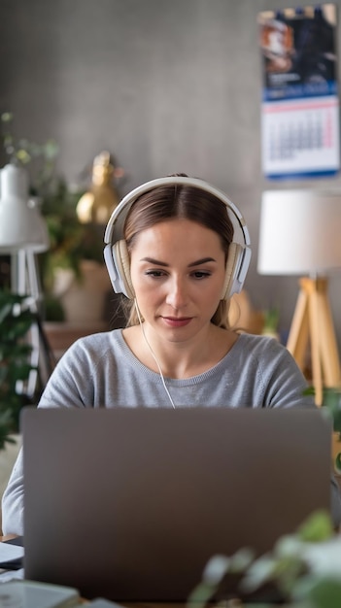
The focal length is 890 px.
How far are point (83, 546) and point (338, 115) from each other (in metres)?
3.67

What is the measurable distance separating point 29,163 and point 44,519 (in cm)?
431

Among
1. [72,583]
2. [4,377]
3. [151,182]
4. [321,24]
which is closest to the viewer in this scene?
[72,583]

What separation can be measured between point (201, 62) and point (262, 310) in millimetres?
1315

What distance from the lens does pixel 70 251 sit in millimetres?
4574

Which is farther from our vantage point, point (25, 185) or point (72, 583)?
point (25, 185)

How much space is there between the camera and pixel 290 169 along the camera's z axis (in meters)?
4.44

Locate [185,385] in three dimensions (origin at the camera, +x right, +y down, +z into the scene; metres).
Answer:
(0.03, 0.15, 1.67)

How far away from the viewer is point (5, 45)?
16.6ft

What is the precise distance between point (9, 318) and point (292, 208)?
3.86 ft

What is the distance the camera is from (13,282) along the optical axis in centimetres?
451

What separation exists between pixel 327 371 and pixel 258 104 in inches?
60.7

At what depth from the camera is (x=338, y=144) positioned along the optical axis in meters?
4.31

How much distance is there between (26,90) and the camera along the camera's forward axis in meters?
5.04

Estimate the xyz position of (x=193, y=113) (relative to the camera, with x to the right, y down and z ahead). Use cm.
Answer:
(12, -99, 464)

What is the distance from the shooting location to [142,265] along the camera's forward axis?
5.17ft

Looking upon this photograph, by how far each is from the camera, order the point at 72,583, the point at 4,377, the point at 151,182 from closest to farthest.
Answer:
the point at 72,583 < the point at 151,182 < the point at 4,377

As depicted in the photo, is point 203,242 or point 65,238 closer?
point 203,242

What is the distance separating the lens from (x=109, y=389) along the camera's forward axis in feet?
5.55

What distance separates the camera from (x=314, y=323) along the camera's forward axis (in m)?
3.69

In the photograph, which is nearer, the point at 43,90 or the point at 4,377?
the point at 4,377

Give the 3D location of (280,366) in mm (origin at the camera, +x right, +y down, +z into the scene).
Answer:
(212, 121, 1725)

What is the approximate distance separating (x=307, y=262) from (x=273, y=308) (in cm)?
108
